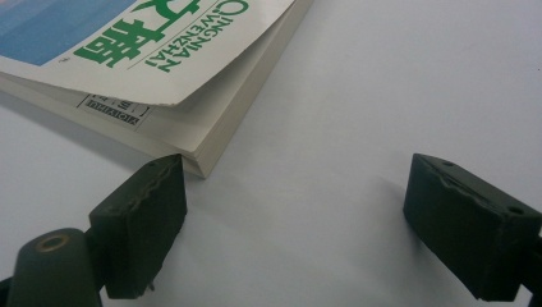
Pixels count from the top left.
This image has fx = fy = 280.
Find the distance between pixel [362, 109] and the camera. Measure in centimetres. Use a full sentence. Pixel [362, 109] lies at roughly 12.4 cm from the camera.
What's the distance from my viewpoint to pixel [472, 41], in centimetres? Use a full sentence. In this image, the depth of pixel [472, 41] is roughly 14.4 cm.
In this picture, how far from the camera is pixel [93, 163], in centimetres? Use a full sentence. From where the picture was taken, pixel [93, 163] is about 11.2 cm away.
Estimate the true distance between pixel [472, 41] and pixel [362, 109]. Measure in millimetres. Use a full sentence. Between pixel [472, 41] and pixel [362, 109], the distance is 78 mm.
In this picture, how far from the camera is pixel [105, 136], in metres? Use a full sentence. The estimated depth of pixel [105, 136] from the camera is 0.118 m.
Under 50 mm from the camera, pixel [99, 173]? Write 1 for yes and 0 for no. 0
